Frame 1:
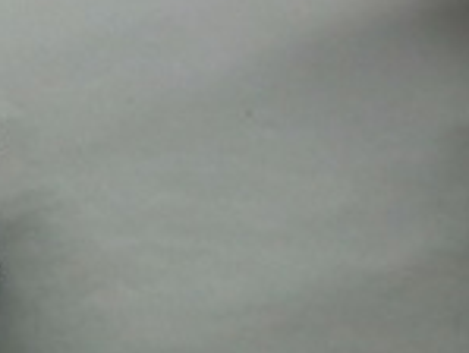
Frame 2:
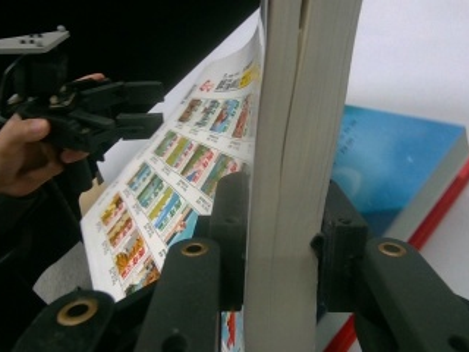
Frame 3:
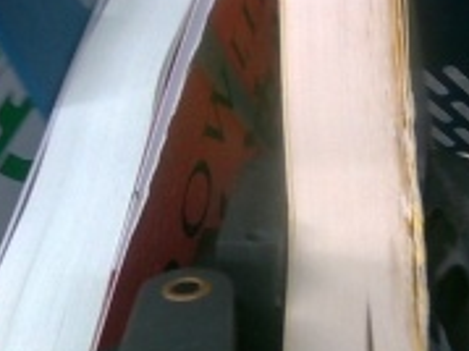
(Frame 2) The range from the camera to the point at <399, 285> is 6cm.
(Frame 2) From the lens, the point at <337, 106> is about 7cm away.
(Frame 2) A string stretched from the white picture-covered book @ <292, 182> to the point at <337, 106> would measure 2cm.
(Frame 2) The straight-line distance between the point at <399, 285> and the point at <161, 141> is 26cm.
